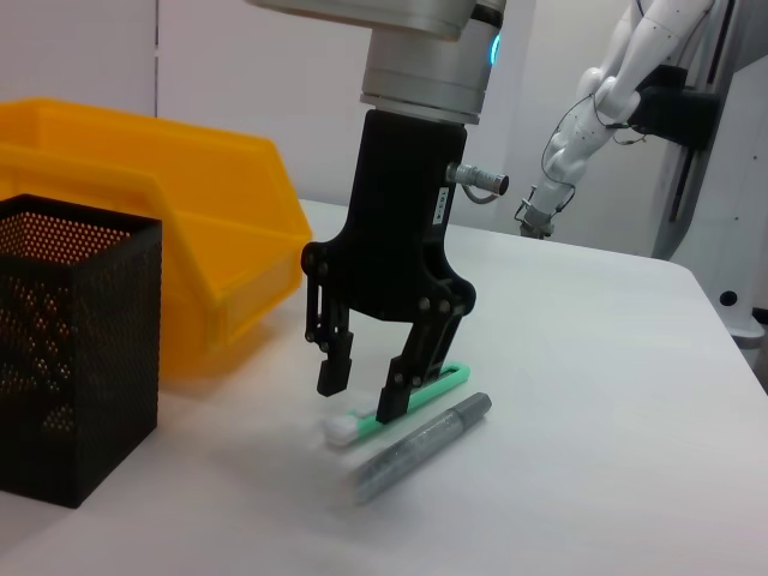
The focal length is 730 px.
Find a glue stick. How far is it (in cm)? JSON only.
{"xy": [423, 448], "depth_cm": 36.3}
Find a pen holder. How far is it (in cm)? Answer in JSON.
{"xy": [72, 348], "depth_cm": 28.2}
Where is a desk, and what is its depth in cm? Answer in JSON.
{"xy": [600, 361], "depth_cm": 50.7}
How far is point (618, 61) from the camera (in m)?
1.971
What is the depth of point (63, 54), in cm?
81.5
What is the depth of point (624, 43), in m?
1.966
